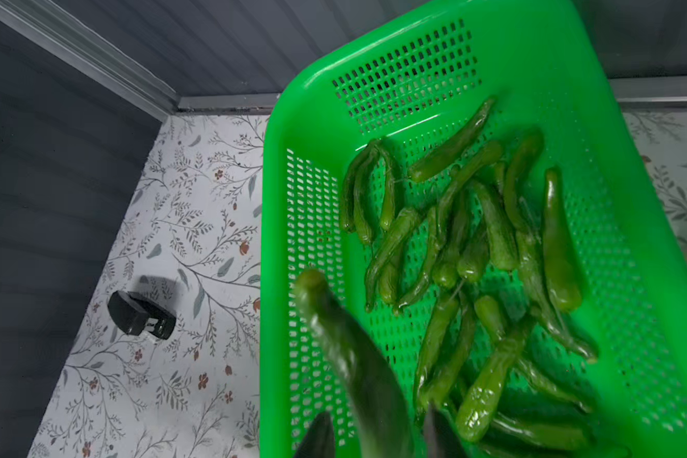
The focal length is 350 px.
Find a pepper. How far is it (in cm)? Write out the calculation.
Location: (449, 151)
Edges: (413, 180), (490, 112)
Size in pixels = sqrt((490 - 413)^2 + (180 - 112)^2) = 103 px
Actual size ≈ 9.3 cm
Distance = focal length * actual size / size in pixels = 350 * 9.3 / 103 = 31.6 cm
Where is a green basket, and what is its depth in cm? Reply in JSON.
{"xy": [497, 39], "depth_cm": 29.5}
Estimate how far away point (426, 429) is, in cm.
9.8
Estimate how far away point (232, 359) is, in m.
0.391
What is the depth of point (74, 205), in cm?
52.6
